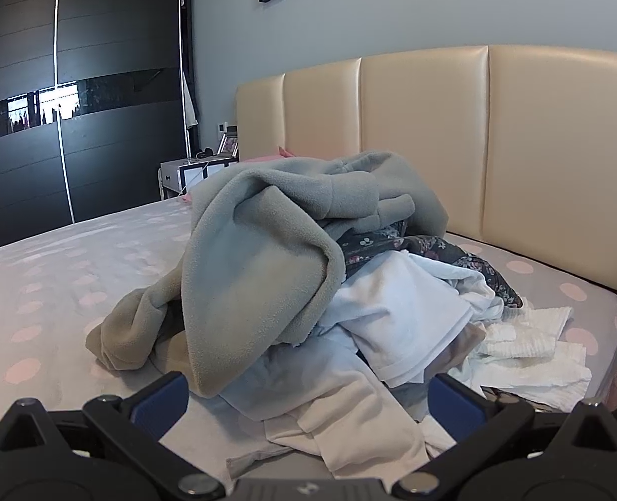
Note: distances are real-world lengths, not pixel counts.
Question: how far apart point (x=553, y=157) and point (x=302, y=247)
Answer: I'd say 27.3 inches.

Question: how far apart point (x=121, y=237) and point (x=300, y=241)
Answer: I'd say 39.2 inches.

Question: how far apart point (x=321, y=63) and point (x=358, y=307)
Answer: I'd say 51.8 inches.

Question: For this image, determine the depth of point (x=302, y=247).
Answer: The depth is 15.1 inches.

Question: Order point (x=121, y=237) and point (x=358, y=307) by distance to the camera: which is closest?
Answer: Point (x=358, y=307), by the look of it.

